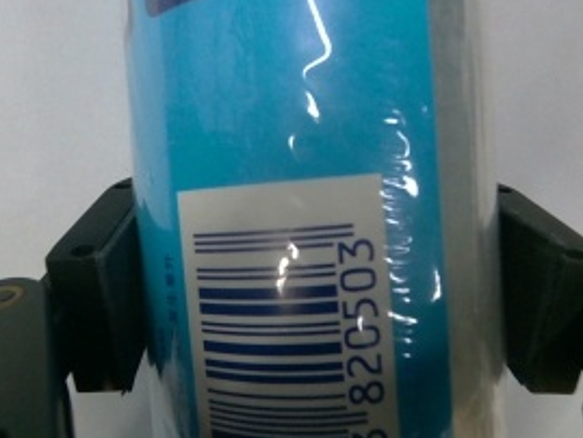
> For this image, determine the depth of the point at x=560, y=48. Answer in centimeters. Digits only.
11.6
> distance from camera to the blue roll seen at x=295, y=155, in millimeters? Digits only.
59
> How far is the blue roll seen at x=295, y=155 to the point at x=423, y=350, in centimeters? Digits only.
3.0
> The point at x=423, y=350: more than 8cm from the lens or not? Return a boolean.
false
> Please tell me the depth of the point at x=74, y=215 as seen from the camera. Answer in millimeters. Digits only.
106
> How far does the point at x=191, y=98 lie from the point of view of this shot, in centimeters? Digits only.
6.1
